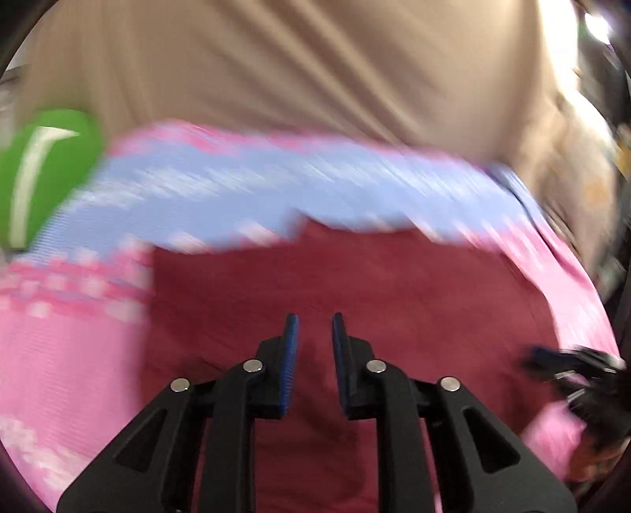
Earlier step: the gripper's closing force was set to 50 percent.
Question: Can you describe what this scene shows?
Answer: A piece of dark red cloth lies spread over a pink and blue patterned cover, with beige fabric behind it. Two black gripper fingers reach in from the bottom, and part of another dark device shows at the right edge. A green object with a pale stripe sits at the left.

Question: What's the z-distance of the dark red garment at pixel (x=355, y=284) from the camera? [millimetres]
Answer: 232 mm

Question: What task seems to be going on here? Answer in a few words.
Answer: Probably folding or arranging cloth.

Question: Compared with point (x=317, y=198), is point (x=300, y=280) farther from the camera? Write 1 for yes and 0 for no.
Answer: 0

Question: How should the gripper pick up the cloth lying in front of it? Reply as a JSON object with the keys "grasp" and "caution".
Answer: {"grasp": "pinch a single edge or corner of the cloth", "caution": "avoid catching the cover underneath"}

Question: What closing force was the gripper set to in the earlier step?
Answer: The gripper's closing force was set to 50 percent.

Question: what depth is the beige curtain at pixel (x=316, y=67) at
[millimetres]
Answer: 365 mm

